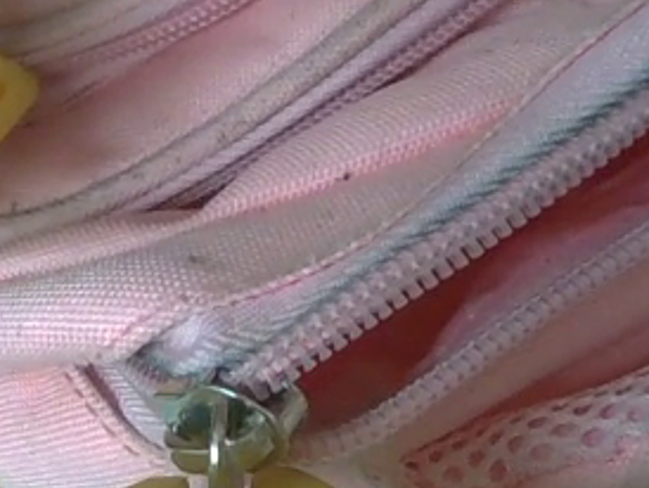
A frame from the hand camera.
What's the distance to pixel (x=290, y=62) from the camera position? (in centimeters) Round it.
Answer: Looks like 12 cm.
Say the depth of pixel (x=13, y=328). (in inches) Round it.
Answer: 4 in from the camera.
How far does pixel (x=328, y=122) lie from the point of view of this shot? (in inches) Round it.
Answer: Its depth is about 5 in.
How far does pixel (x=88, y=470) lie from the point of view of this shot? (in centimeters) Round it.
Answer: Maybe 11 cm.
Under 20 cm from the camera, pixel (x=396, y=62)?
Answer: Yes
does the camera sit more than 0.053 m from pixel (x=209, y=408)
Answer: Yes
